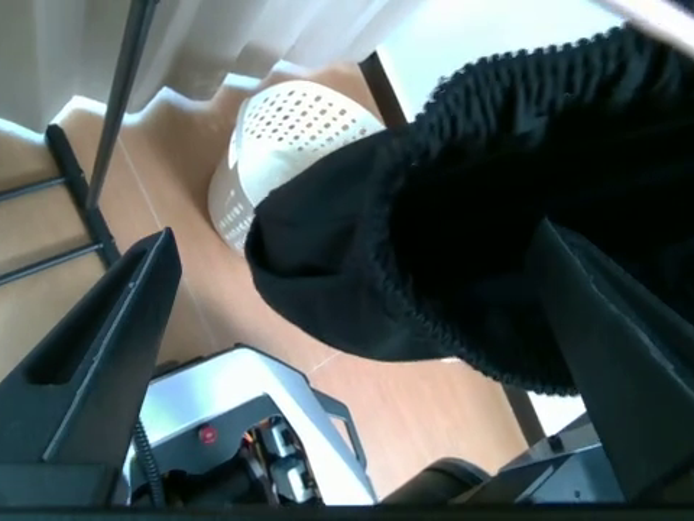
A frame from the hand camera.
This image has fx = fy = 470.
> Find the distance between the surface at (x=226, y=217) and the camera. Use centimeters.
Approx. 109.4 centimeters.
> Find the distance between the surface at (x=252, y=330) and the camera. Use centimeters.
Approx. 122.0 centimeters.
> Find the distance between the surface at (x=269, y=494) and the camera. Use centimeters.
Approx. 88.7 centimeters.
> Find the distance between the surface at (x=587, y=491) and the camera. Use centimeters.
Approx. 37.0 centimeters.
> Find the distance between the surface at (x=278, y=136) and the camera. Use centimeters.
Approx. 121.3 centimeters.
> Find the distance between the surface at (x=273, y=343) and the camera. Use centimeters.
Approx. 124.5 centimeters.
